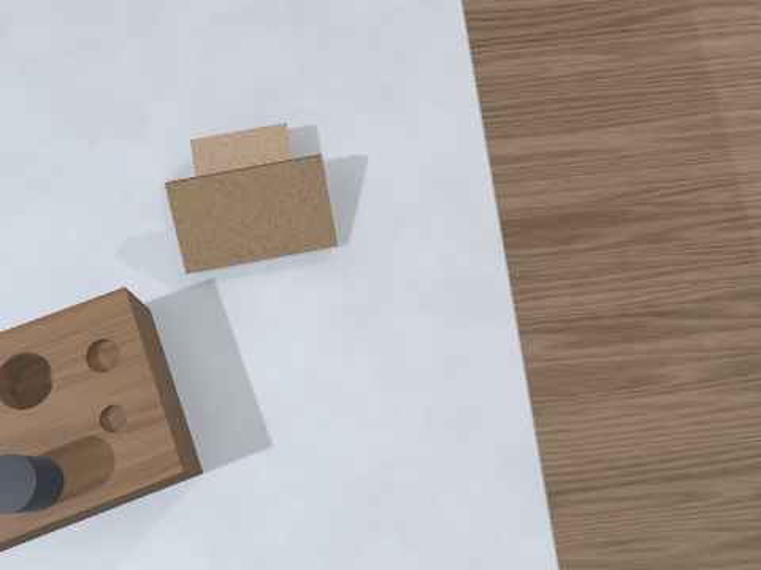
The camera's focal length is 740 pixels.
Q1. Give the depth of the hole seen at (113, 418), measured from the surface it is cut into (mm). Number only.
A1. 6

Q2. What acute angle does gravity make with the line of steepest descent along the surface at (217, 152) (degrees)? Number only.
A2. 90

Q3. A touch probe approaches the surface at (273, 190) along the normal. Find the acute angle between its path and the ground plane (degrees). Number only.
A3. 59

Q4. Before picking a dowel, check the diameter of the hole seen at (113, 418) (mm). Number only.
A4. 20

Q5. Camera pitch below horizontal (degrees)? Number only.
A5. 75

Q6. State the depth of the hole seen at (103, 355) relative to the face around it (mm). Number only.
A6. 9

